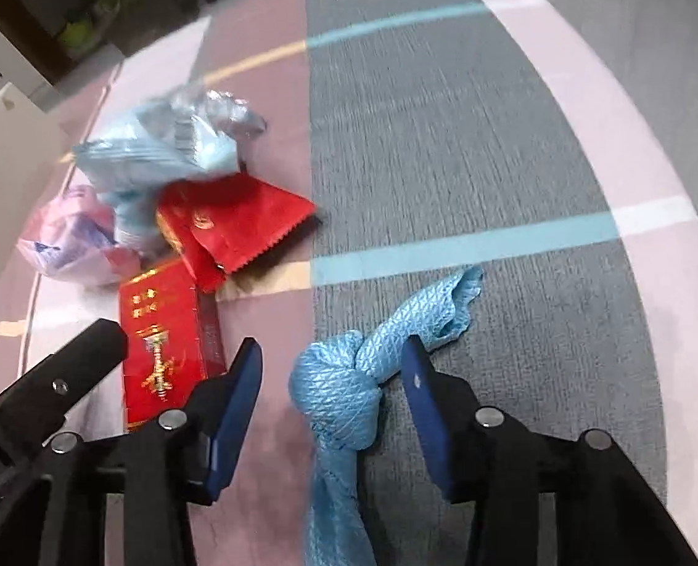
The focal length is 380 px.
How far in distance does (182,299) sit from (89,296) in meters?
0.121

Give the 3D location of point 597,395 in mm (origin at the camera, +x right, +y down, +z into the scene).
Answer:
(103, 49, 128)

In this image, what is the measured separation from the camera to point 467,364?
15.0 centimetres

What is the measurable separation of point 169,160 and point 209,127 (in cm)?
3.1

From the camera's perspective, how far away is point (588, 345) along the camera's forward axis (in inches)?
5.37

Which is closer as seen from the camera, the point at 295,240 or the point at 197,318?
the point at 197,318

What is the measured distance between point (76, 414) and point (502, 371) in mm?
254

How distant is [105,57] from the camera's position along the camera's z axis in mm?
1635

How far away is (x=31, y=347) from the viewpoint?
0.234m

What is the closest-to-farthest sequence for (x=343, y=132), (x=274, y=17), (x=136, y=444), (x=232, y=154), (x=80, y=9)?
(x=136, y=444) < (x=232, y=154) < (x=343, y=132) < (x=274, y=17) < (x=80, y=9)

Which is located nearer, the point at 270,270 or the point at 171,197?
the point at 171,197

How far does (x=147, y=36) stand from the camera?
4.149 feet

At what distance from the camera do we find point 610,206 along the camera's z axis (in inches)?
6.01

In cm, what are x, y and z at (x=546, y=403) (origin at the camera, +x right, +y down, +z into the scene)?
(8.0, 5.0, 13.4)

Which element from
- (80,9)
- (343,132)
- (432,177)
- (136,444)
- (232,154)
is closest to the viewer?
(136,444)

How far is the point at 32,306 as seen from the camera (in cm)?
25.2

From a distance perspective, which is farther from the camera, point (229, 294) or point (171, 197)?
point (229, 294)

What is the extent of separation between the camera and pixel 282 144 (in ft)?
0.735

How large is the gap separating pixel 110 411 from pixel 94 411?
1.7cm

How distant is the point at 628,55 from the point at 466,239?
20.3cm

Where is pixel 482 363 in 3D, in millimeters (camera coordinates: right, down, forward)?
(55, 34, 148)

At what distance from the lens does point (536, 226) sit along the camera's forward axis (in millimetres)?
161
